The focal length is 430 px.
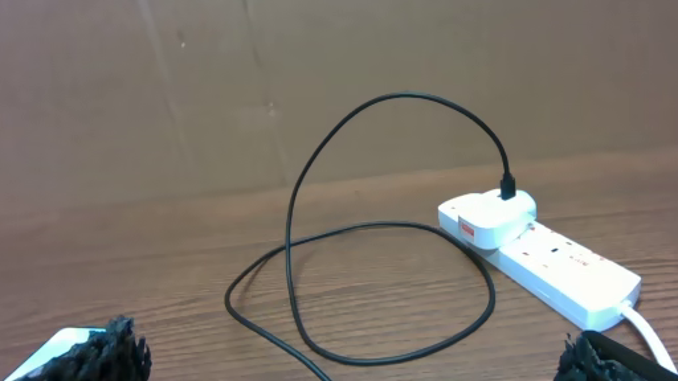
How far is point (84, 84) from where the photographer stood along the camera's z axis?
63.2 cm

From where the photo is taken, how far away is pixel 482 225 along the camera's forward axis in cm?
37.4

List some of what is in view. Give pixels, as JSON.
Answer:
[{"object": "cable", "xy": [340, 244]}]

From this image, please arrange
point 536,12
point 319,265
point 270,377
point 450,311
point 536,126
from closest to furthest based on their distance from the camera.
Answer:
point 270,377, point 450,311, point 319,265, point 536,12, point 536,126

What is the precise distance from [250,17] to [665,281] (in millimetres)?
538

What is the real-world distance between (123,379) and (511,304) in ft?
1.068

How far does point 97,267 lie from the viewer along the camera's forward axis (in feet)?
1.735

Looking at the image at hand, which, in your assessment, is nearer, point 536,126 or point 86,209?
point 536,126

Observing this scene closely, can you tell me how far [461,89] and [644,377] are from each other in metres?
0.539

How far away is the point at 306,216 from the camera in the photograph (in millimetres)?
555

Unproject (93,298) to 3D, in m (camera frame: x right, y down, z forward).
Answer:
(-0.261, 0.115, 0.471)

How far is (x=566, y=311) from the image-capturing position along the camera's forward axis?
0.320 metres

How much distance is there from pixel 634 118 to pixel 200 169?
2.052 ft

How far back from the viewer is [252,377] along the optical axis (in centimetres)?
33.2

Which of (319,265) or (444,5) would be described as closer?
(319,265)

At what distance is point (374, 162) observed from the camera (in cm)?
62.8

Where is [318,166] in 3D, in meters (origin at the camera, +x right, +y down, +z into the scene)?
(-0.029, -0.036, 0.642)

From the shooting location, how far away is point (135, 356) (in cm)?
9.1
